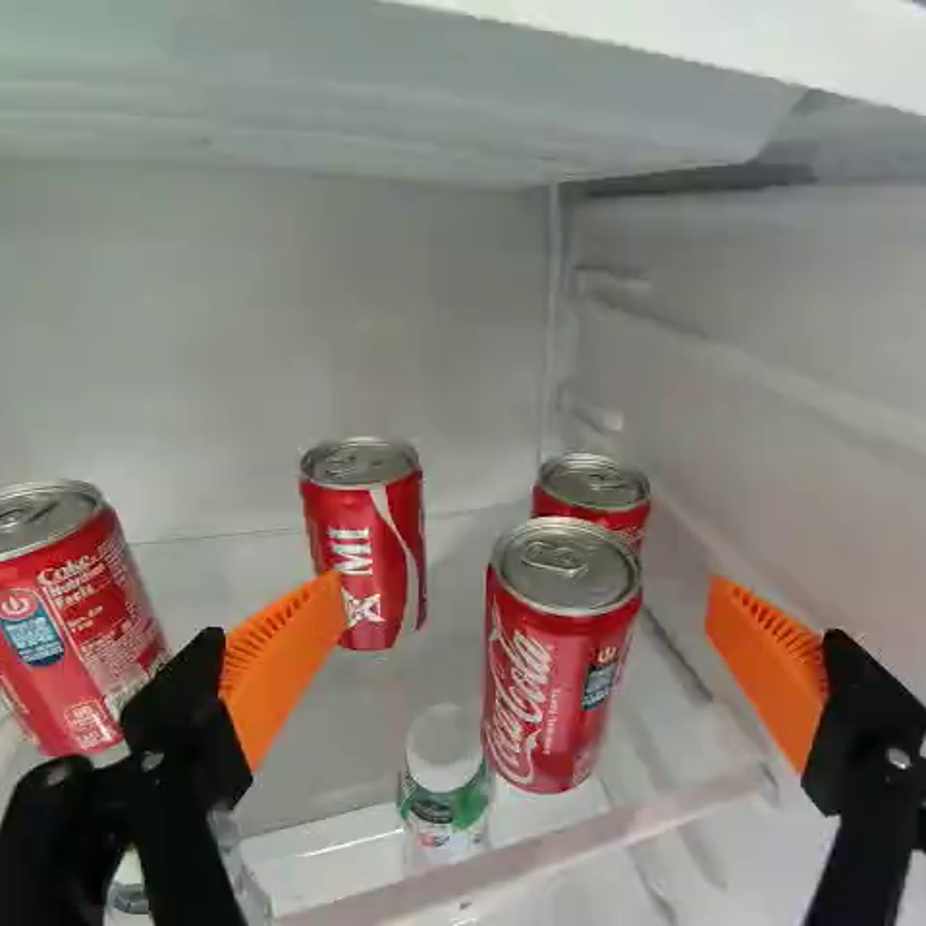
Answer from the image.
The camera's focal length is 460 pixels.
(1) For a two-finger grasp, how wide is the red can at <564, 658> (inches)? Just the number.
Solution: 2.0
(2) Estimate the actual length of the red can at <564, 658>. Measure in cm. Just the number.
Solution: 11.1
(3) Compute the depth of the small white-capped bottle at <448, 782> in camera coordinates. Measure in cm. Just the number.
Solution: 23.2
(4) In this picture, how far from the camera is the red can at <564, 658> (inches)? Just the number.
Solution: 6.0
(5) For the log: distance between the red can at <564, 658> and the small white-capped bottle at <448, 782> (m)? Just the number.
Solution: 0.134
